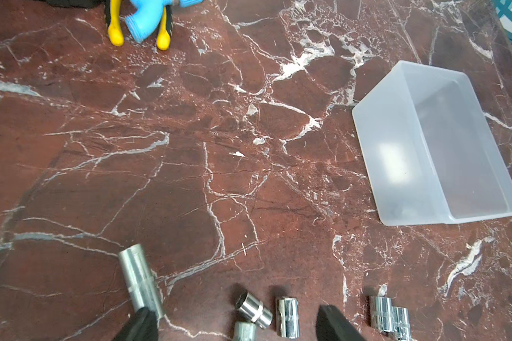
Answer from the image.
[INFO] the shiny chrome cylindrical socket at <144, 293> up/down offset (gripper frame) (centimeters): down: 5.2
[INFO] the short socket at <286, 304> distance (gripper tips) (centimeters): 11.6
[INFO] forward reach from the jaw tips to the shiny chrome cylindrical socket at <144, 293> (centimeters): 5.2
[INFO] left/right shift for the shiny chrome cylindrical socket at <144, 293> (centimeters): left: 5.9
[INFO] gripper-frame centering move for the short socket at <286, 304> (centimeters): right: 3.9, down: 8.5
